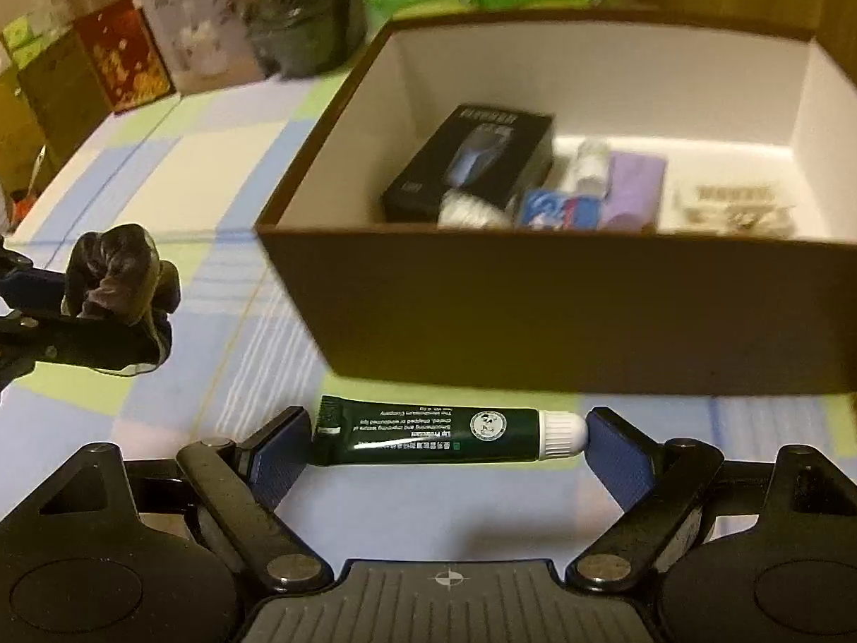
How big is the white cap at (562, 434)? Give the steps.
Physical size ~ 1.2 cm
Endpoints: (562, 411), (562, 457)
Size in the image = 457 - 411 = 46 px
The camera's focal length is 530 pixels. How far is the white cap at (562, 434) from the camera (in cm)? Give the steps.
Distance = focal length * physical size / size in the image = 530 * 1.2 / 46 = 13.8 cm
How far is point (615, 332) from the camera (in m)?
0.23
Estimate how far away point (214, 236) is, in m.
0.42
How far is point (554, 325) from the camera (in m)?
0.23
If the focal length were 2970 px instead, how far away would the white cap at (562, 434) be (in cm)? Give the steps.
Distance = focal length * physical size / size in the image = 2970 * 1.2 / 46 = 77.5 cm
